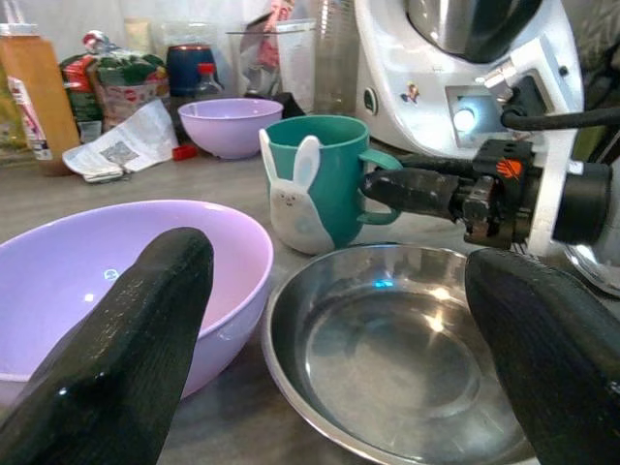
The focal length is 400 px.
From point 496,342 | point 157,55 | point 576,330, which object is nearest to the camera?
point 576,330

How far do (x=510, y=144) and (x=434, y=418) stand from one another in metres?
0.155

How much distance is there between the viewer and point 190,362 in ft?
0.289

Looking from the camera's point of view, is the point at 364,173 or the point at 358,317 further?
the point at 364,173

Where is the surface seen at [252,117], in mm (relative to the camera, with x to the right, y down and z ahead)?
(-79, -142, 491)

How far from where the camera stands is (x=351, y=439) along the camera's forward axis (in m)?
0.153

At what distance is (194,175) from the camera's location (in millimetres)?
482

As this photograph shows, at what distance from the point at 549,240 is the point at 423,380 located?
0.327 ft

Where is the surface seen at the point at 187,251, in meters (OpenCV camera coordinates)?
(-0.028, 0.004, 0.087)

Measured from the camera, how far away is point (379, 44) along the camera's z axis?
509 mm

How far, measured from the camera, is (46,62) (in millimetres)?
440

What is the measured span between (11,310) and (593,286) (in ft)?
1.175

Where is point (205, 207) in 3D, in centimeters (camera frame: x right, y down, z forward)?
(-7.0, -1.5, 25.1)

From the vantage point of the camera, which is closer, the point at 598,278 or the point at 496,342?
the point at 496,342

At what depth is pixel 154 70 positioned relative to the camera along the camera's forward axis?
1.755 ft

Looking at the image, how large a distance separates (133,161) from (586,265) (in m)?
0.499

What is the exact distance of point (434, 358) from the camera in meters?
0.220

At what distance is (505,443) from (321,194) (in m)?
0.174

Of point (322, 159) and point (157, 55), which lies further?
point (157, 55)

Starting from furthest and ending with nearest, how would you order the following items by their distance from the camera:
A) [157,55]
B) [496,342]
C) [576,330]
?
[157,55]
[496,342]
[576,330]

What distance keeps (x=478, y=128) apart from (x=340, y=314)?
361mm

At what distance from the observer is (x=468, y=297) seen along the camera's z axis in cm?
10.3

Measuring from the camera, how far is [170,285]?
7.3 cm
